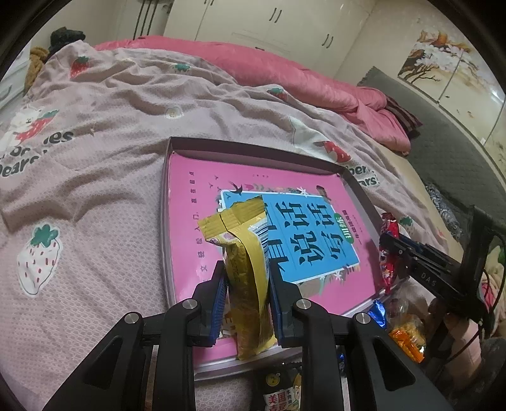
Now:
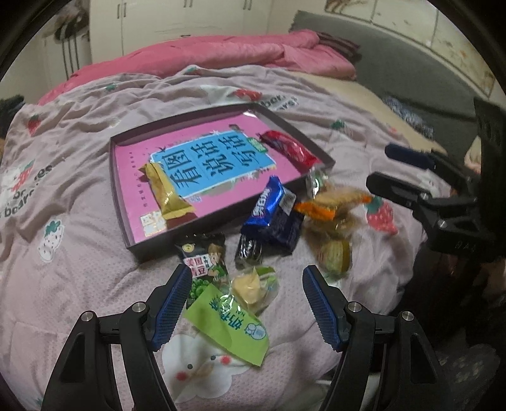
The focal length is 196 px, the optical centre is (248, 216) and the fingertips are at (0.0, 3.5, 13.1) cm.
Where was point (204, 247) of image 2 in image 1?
[290, 379]
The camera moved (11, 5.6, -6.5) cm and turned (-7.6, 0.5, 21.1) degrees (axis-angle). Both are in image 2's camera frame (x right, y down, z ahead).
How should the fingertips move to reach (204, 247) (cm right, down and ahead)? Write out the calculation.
Same point in image 1: (290, 379)
Lens distortion: too large to triangulate
Depth ≈ 18.4 cm
Right of the camera ≈ -4.3 cm
Down from the camera ≈ 3.0 cm
From the fingertips = (right, down, depth) − fingertips = (-4.3, 3.0, 18.4) − (0.0, 3.5, 13.1) = (-4.3, -0.5, 5.3) cm
Between the fingers? no
